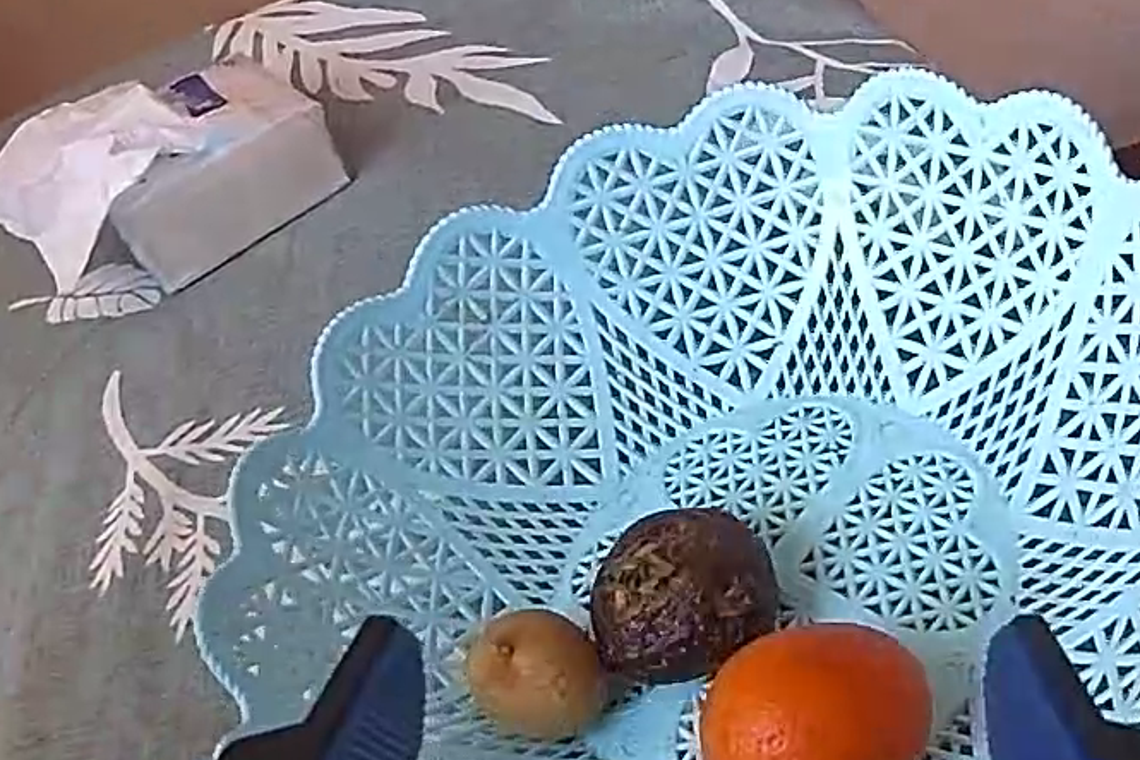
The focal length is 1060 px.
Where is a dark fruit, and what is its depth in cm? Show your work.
Position in the image: (683, 597)
Opposite edges: (589, 617), (775, 571)
Size in the image = √((775 - 589)² + (617 - 571)²) = 192 px
Physical size ≈ 3.8 cm
Depth = focal length · physical size / size in the image = 1060 · 3.8 / 192 = 21.0 cm
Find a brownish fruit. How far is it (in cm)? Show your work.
Position in the image: (537, 675)
Opposite edges: (506, 610), (562, 739)
Size in the image = √((562 - 506)² + (739 - 610)²) = 141 px
Physical size ≈ 2.9 cm
Depth = focal length · physical size / size in the image = 1060 · 2.9 / 141 = 21.8 cm
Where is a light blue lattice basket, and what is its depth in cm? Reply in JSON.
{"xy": [880, 277], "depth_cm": 25.4}
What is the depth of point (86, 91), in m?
0.546
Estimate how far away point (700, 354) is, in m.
0.270
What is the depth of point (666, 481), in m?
0.256
